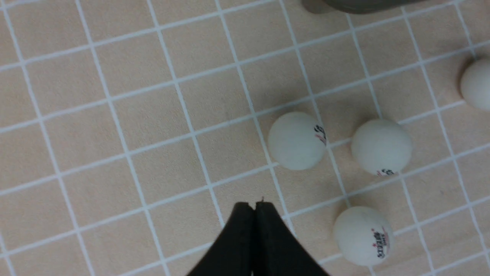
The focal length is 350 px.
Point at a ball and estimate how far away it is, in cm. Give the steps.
Location: (296, 141)
Edge pixels: (276, 120), (318, 162)
Span in the image = sqrt((318 - 276)^2 + (162 - 120)^2) = 59 px
Actual span: about 4.0 cm
Depth = focal length * actual span / span in the image = 350 * 4.0 / 59 = 23.7 cm
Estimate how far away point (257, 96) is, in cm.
26.5
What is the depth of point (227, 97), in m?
0.262
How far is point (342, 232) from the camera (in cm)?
24.0
